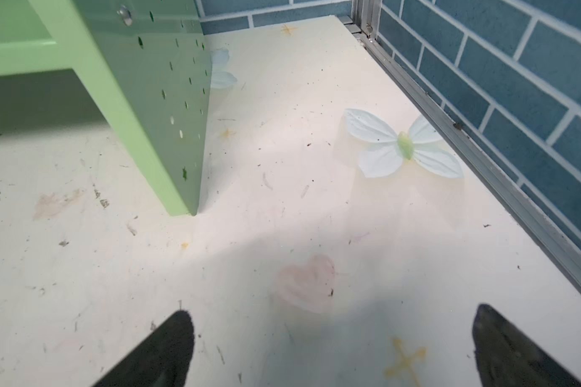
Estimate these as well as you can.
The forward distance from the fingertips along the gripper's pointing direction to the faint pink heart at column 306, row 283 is 6.4 cm.
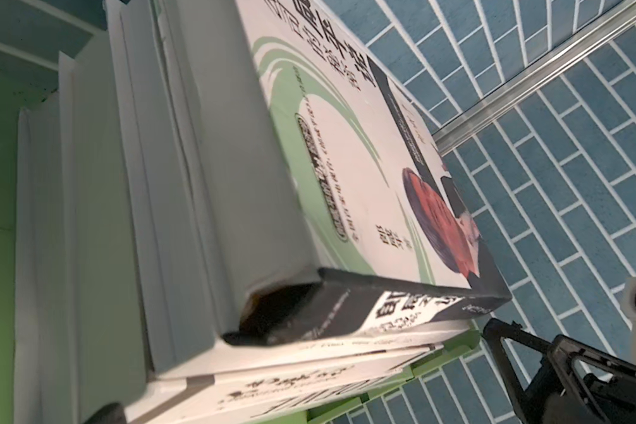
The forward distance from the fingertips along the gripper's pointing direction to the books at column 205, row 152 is 7.5 cm.
